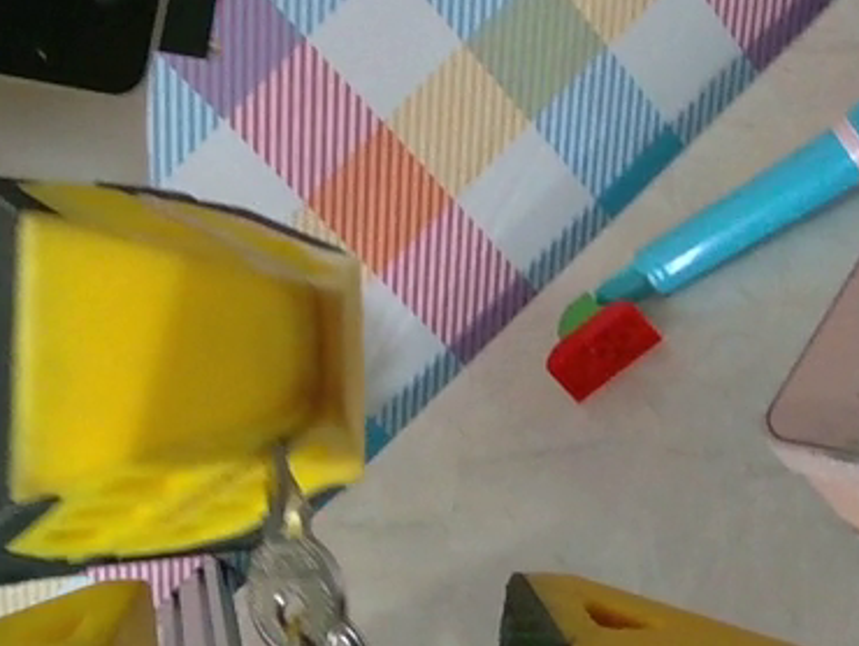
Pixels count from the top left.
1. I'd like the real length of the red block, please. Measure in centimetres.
Roughly 6.3 centimeters.
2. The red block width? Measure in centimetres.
Roughly 3.6 centimeters.
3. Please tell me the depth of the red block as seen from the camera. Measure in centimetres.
Roughly 54.3 centimeters.
